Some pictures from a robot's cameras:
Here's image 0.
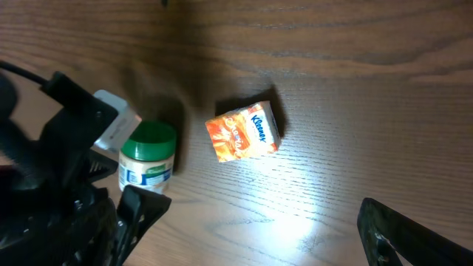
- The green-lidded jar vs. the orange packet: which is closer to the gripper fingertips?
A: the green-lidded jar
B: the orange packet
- B
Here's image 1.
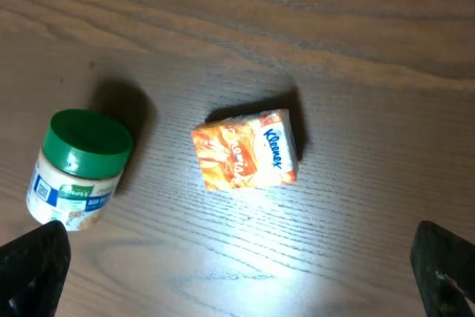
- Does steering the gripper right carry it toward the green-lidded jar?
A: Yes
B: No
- B
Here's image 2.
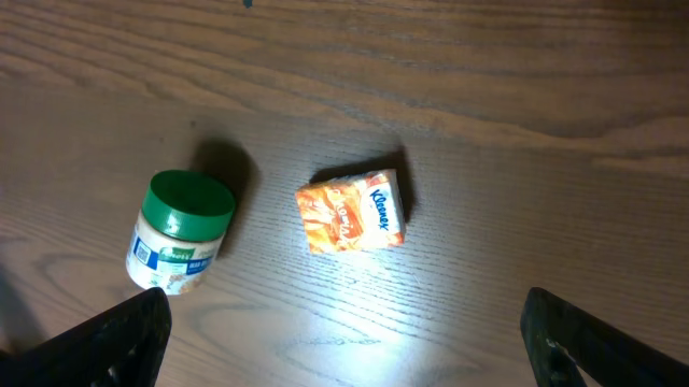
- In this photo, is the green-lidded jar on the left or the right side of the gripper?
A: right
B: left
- B
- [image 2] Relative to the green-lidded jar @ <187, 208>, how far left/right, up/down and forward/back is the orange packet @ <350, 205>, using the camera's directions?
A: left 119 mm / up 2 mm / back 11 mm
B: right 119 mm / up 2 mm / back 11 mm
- B
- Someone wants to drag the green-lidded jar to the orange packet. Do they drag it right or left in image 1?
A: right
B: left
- A
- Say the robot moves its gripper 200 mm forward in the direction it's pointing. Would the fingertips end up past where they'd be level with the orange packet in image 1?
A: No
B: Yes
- B
